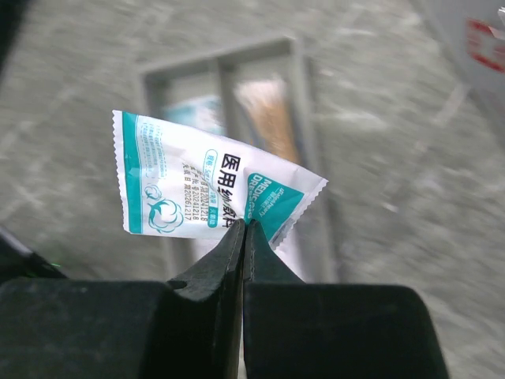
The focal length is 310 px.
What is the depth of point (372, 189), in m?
0.269
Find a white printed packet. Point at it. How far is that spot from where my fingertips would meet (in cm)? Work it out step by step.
Where the fingertips would meet: pixel (247, 226), depth ≈ 14.9 cm
White printed packet: pixel (190, 181), depth ≈ 13.8 cm
Ahead = object depth − fingertip depth = 13.8 − 14.9 = -1.1 cm
Right of the fingertips ≈ -2.5 cm
Down from the fingertips ≈ -2.1 cm
Total distance = √(ahead² + right² + down²) = √((-1.1)² + (-2.5)² + (-2.1)²) = 3.4 cm
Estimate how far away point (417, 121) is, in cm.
25.7
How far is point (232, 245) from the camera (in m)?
0.107
